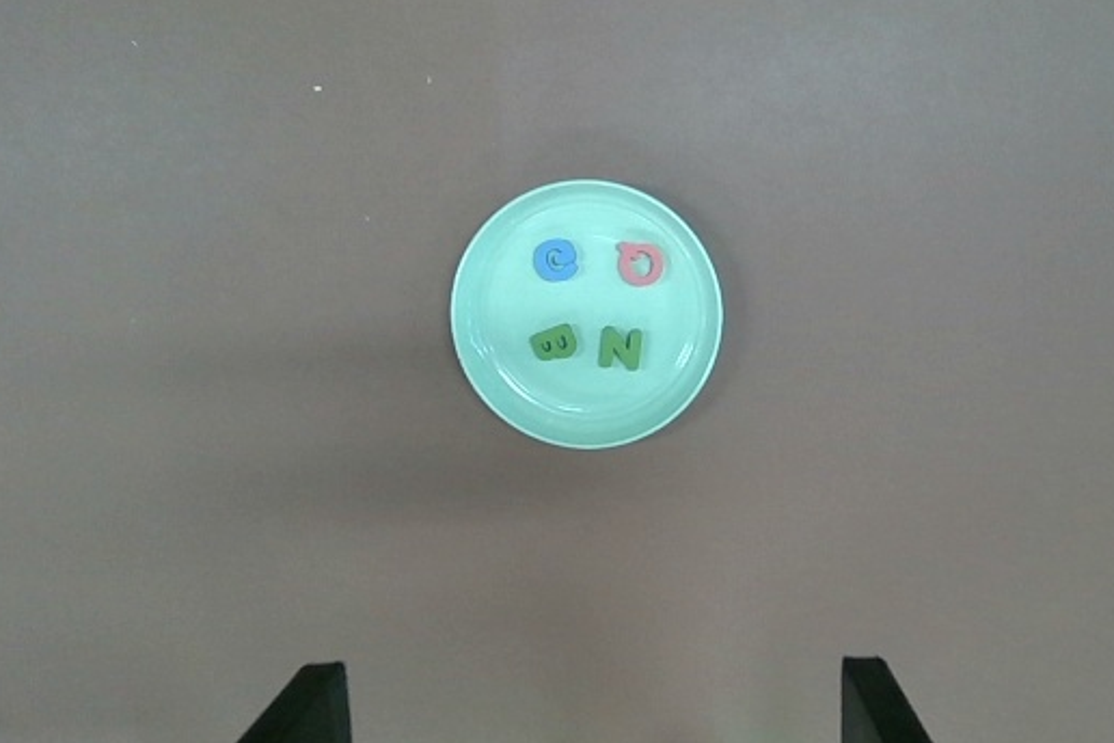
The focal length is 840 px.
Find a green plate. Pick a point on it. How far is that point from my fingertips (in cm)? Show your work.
Where the fingertips would meet: at (595, 675), depth ≈ 16.4 cm
Green plate: at (586, 312), depth ≈ 62.9 cm
Forward = object depth - fingertip depth = 62.9 - 16.4 = 46.5 cm
Right of the fingertips ≈ -3.8 cm
Down from the fingertips ≈ -10.4 cm
Distance = √(forward² + right² + down²) = √(46.5² + (-3.8)² + (-10.4)²) = 47.8 cm
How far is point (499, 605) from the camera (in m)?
0.685
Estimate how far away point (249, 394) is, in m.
0.651
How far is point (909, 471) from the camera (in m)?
0.658
